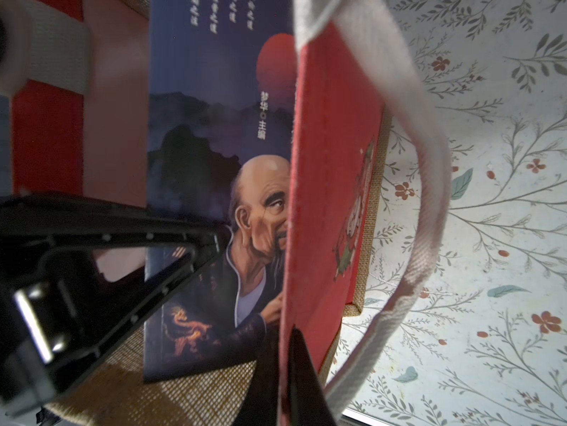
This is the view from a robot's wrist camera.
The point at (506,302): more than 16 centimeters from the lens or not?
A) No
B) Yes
B
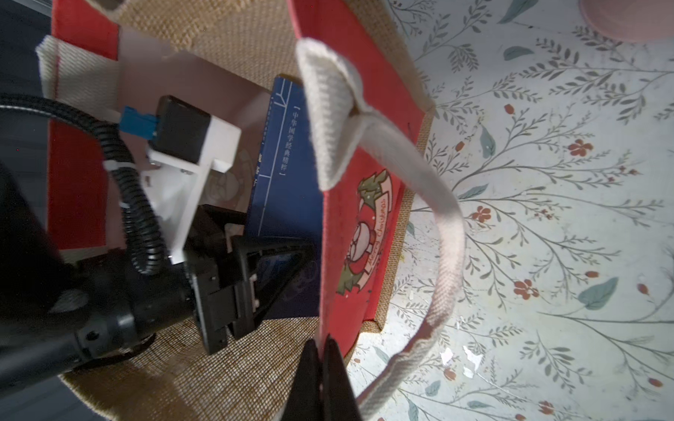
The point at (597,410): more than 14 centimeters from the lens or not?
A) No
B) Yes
B
